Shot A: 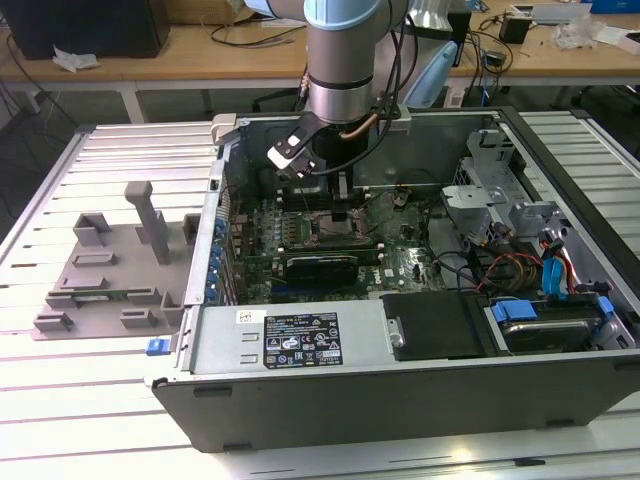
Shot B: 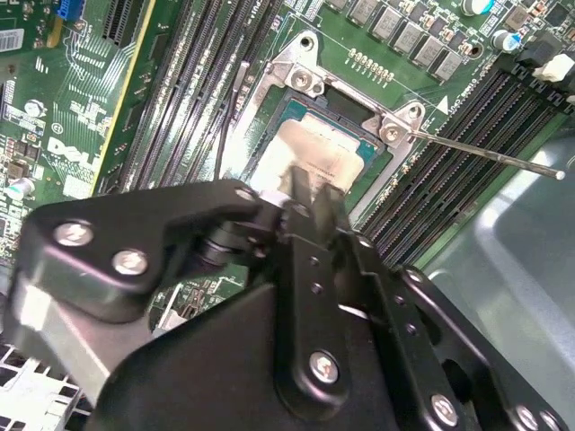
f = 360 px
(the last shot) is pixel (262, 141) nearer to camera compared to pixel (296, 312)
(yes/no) No
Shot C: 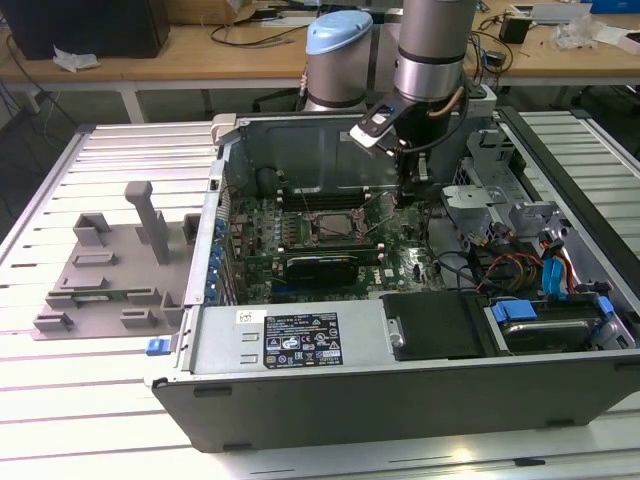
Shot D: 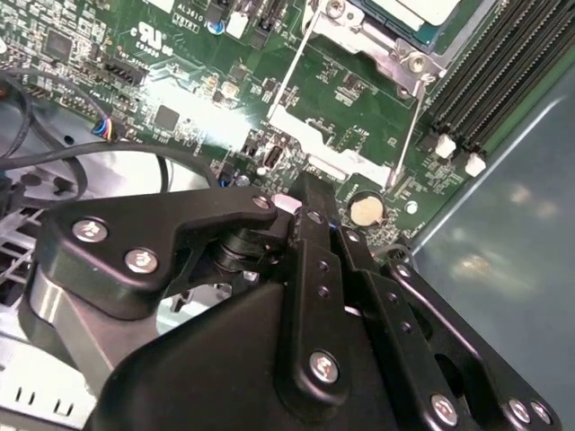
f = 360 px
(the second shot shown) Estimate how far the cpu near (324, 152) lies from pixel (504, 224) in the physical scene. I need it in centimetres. 9.6 centimetres
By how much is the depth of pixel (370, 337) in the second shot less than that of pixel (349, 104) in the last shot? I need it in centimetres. 9.6 centimetres
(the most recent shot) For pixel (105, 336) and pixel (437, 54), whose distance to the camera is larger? Pixel (437, 54)
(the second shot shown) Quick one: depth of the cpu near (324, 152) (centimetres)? 16.1 centimetres
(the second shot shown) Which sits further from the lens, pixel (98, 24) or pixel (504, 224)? Pixel (504, 224)
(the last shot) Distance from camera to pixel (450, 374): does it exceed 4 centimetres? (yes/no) Yes
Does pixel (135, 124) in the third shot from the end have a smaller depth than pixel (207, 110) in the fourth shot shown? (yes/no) Yes
